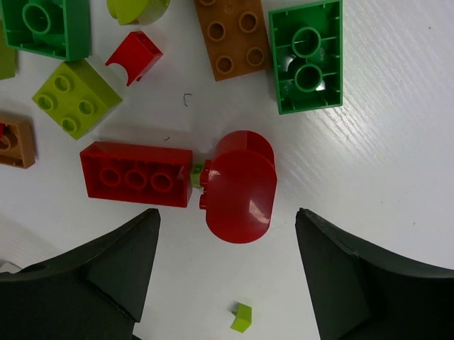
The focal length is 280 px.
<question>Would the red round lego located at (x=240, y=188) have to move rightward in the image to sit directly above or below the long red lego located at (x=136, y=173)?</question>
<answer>no</answer>
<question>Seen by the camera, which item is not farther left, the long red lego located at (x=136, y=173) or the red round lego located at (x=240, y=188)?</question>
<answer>the red round lego</answer>
